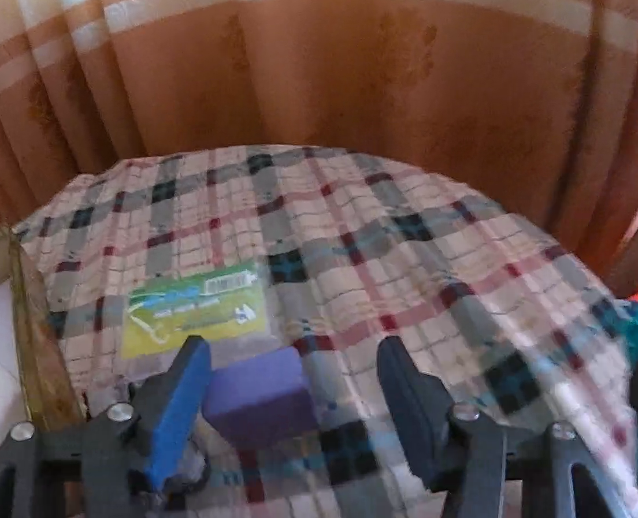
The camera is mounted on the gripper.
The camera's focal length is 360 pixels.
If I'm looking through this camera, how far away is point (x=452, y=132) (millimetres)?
around 356 millimetres
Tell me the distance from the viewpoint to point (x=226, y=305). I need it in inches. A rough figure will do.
around 6 inches
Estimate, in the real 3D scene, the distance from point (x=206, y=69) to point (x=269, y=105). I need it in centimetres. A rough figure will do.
around 10 centimetres
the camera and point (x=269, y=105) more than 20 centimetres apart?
yes
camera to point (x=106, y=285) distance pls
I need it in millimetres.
around 201 millimetres
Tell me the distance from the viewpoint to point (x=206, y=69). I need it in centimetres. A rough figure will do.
around 35 centimetres
